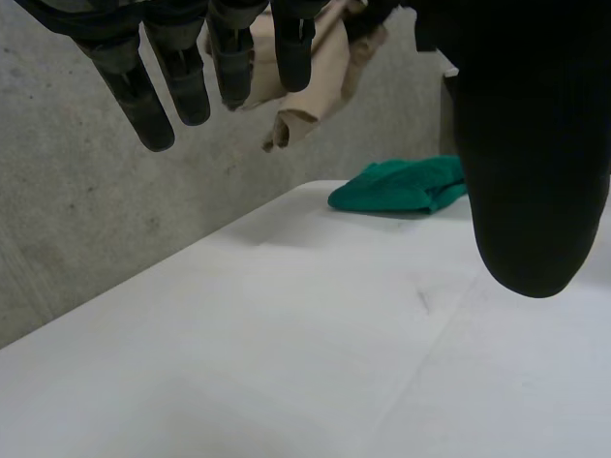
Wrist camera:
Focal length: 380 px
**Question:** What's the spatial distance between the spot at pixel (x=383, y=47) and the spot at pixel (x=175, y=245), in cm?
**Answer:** Approximately 96.3 centimetres.

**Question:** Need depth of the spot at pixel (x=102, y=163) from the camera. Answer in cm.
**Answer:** Roughly 62.9 centimetres from the viewpoint.

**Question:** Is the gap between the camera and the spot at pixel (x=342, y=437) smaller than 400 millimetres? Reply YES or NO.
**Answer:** YES

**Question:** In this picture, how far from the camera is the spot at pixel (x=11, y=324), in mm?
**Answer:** Around 550 millimetres.

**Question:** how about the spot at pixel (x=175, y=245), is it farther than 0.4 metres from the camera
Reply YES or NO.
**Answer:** YES

